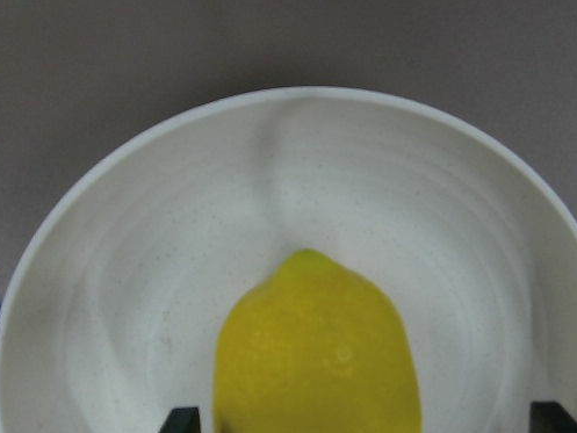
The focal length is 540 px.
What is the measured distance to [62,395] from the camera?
0.602ft

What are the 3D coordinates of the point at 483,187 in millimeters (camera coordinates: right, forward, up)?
(63, 170, 9)

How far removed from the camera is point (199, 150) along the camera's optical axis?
16.4cm

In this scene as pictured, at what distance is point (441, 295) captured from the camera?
188 millimetres

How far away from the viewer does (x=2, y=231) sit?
0.182 meters

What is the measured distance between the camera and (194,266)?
18.2 cm

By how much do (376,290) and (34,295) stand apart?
10.6cm

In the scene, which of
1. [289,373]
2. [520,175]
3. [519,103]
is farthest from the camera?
[519,103]

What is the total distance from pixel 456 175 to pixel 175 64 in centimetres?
9.6

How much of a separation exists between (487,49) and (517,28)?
0.012 metres

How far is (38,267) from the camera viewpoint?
160 mm

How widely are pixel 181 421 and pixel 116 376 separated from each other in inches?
2.47

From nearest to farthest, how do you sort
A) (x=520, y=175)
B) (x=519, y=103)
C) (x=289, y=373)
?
1. (x=289, y=373)
2. (x=520, y=175)
3. (x=519, y=103)

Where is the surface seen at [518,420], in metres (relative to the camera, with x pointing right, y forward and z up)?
(0.085, 0.193, -0.075)

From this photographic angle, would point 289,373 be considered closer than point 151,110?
Yes

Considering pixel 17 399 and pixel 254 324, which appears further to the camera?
pixel 17 399

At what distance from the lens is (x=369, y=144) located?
17.0 cm

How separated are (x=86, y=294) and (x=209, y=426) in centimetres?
6.5

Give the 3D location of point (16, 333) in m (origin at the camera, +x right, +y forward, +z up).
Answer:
(-0.081, 0.165, -0.035)

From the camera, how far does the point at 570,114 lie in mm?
178

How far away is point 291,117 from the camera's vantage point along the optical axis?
0.163 metres

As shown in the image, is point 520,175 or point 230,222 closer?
point 520,175

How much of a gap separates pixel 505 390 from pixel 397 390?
2.97 inches
